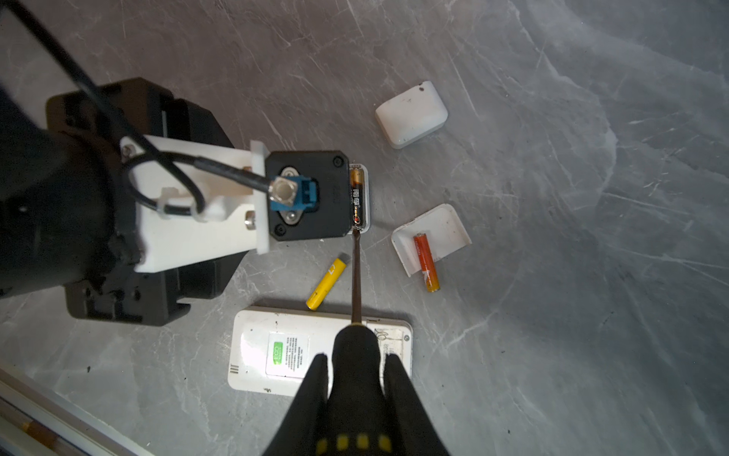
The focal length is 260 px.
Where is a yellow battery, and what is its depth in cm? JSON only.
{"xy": [338, 266], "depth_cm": 20.5}
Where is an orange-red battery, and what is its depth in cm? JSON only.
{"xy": [421, 239], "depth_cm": 20.3}
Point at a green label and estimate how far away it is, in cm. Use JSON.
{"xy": [277, 344], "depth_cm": 19.2}
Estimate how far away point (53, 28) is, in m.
0.263
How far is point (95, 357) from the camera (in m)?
0.218
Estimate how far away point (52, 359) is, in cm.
22.0
